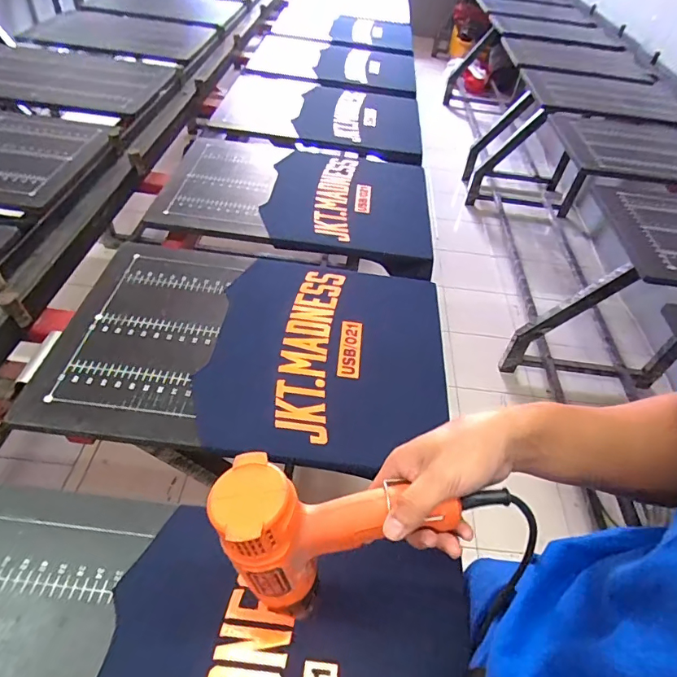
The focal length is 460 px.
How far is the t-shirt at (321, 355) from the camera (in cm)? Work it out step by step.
Endpoints: (193, 384), (446, 384)
Actual size ≈ 40.9 cm
Size in pixels = 446 - 193 = 253 px
Depth = focal length × actual size / size in pixels = 460 × 40.9 / 253 = 74.4 cm
